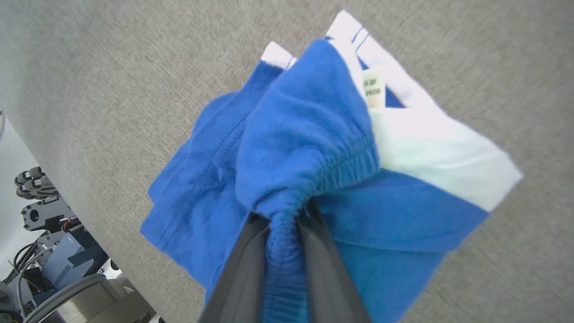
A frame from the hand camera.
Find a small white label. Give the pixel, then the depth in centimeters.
(375, 89), 12.4cm

